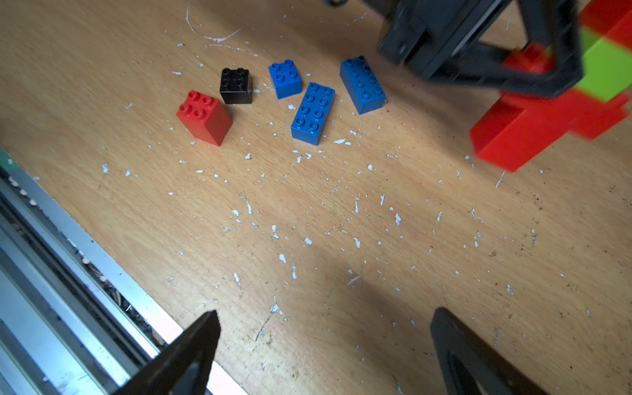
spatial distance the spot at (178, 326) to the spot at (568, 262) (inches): 15.2
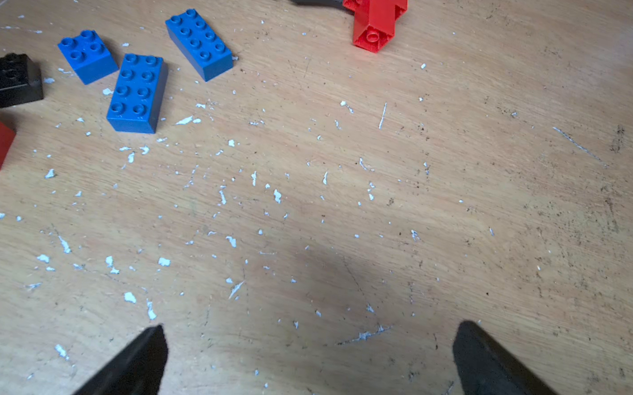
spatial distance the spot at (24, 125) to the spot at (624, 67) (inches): 26.5
